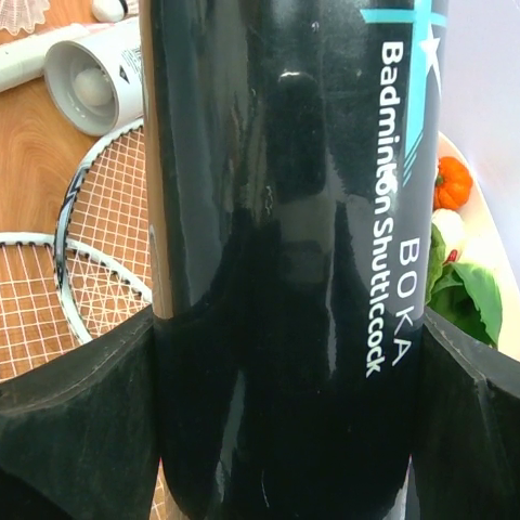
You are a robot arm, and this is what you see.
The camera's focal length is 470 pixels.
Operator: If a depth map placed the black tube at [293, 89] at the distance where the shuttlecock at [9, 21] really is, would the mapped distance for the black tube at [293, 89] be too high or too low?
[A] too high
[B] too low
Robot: [A]
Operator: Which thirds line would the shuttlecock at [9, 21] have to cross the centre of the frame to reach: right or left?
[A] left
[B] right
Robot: [B]
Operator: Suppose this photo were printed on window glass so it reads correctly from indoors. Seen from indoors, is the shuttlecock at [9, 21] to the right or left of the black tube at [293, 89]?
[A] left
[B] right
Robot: [A]
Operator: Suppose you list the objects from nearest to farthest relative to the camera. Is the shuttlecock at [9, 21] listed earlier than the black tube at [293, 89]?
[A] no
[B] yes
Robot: [A]
